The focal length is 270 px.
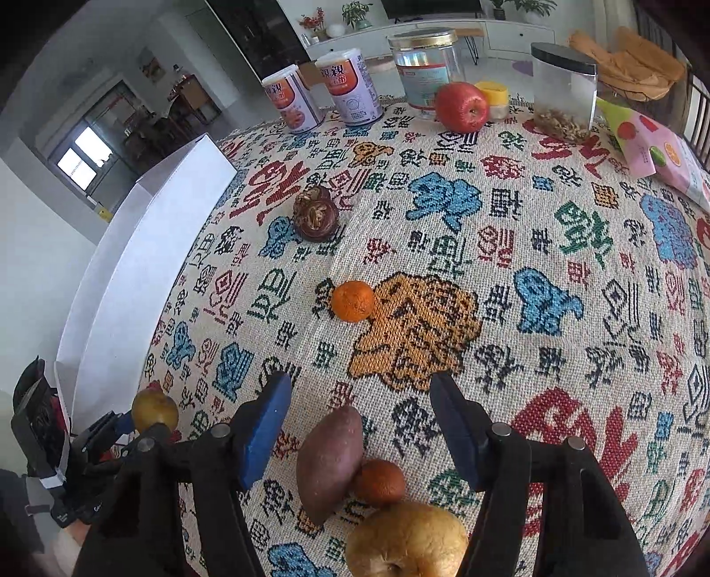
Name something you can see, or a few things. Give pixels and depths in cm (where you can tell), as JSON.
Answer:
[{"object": "pink snack bag", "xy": [652, 148]}, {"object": "brown sweet potato", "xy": [328, 459], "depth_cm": 13.7}, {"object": "clear container", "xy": [564, 90]}, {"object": "glass jar", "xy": [423, 71]}, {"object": "small dark orange fruit", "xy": [379, 482], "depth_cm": 13.1}, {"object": "yellow pear", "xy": [406, 539]}]

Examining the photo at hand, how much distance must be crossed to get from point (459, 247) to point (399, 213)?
2.67 inches

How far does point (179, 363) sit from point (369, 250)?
244 mm

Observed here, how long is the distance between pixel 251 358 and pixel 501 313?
0.680 ft

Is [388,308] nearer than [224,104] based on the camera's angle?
Yes

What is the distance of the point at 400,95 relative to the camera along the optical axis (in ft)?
1.171

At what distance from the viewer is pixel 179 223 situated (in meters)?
0.323

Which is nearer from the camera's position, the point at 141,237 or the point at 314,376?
the point at 314,376

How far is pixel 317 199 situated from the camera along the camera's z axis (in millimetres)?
243

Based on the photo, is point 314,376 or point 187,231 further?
point 187,231

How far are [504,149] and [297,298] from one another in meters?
0.272

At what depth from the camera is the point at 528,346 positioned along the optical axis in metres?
0.156

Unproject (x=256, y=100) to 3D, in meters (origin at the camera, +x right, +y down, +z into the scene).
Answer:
(-1.281, -2.568, 2.528)

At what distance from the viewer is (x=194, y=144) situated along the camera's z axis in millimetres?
325

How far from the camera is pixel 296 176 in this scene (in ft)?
1.074

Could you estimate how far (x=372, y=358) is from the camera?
191mm

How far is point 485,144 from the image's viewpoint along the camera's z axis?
246mm

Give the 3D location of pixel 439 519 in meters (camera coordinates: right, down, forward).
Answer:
(0.041, 0.109, 0.103)
